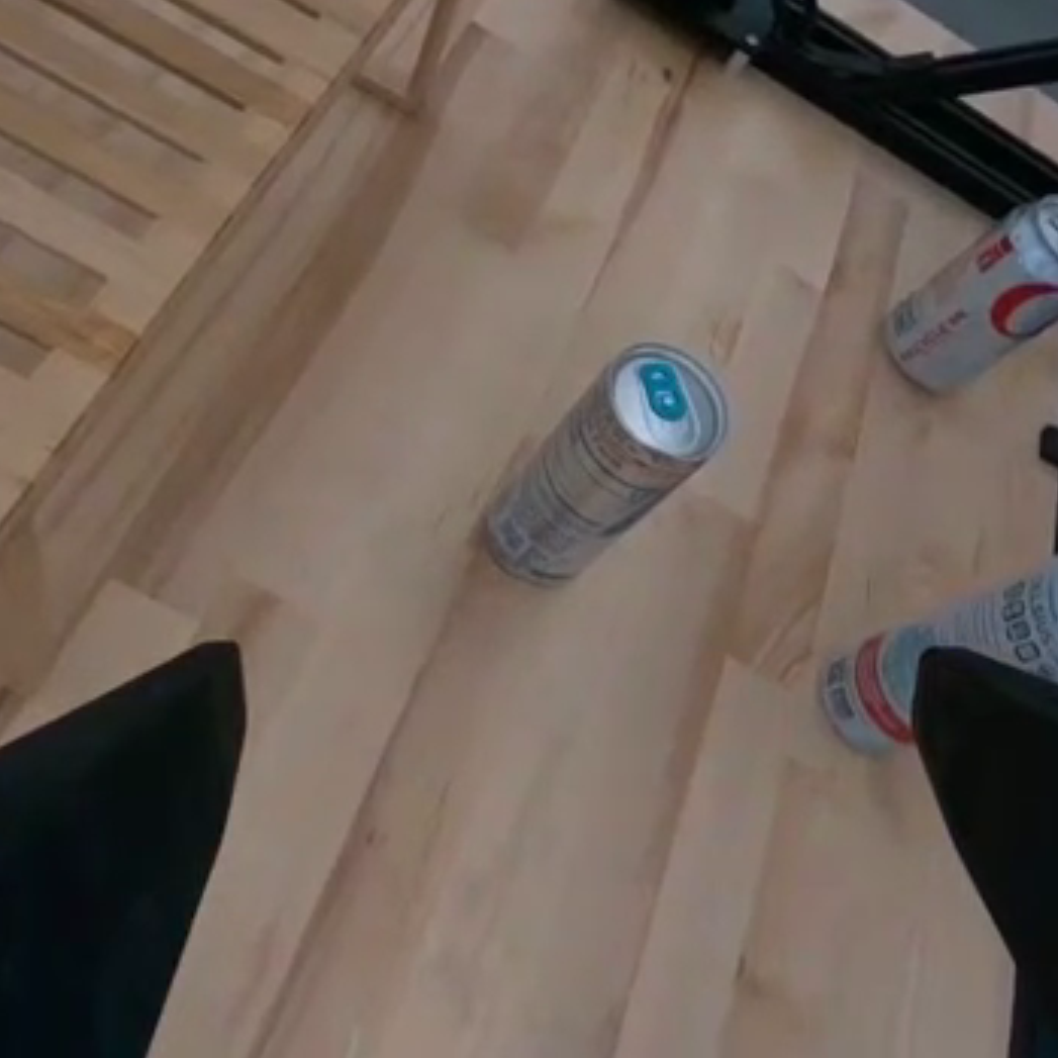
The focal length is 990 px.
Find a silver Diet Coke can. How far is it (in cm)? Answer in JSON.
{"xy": [1035, 265], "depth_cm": 52.7}
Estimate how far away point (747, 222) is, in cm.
63.1
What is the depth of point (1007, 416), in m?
0.651
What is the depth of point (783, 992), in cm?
44.2
